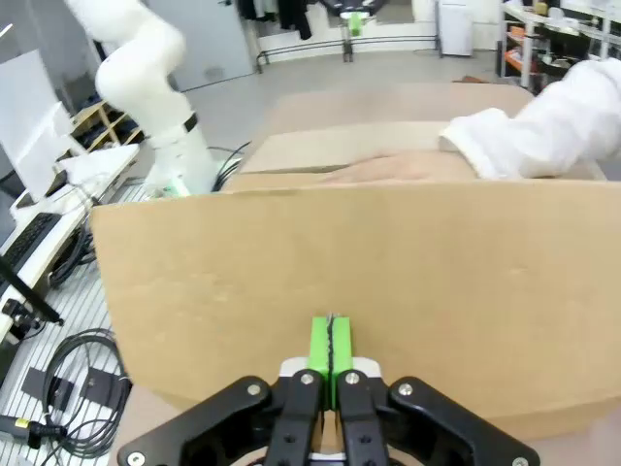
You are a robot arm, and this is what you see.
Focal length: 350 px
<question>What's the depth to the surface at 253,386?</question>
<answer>~0.1 m.</answer>
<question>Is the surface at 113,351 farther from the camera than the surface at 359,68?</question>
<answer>No.</answer>
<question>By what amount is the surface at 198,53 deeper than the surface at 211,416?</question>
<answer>~2.9 m.</answer>
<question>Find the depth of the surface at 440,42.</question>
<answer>~2.7 m.</answer>
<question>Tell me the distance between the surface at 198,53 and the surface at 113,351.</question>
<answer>~3.2 m.</answer>
